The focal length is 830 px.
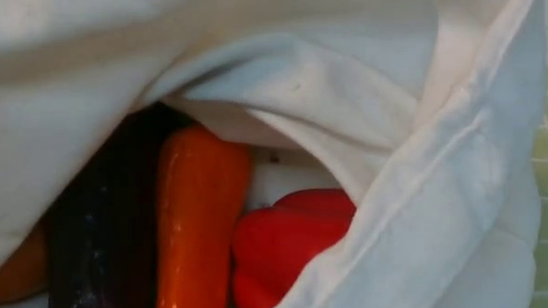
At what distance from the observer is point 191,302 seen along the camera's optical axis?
0.292 m

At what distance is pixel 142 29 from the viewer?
28.0cm

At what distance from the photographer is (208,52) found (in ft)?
0.972

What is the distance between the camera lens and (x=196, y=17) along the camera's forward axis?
28.3 cm

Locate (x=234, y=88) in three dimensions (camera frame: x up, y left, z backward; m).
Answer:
(0.023, 0.014, -0.298)

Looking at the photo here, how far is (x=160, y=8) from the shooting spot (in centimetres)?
27.3

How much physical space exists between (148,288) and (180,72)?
7.7 cm

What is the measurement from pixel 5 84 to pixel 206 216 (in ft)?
0.273

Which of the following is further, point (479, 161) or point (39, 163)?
point (39, 163)

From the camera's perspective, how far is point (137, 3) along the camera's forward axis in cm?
27.0

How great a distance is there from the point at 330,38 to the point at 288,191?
67 millimetres

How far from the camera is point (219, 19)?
11.30 inches

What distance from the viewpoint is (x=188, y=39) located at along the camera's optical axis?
291mm

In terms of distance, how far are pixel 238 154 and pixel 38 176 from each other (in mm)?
74

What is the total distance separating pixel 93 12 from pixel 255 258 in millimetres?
102

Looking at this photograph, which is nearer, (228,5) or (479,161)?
(479,161)

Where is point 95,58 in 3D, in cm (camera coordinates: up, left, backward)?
(3.2, 5.9, -28.2)

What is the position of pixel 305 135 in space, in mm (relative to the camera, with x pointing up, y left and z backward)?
(7, -11, -297)

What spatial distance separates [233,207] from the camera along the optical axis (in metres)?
0.316

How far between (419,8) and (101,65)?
0.354ft
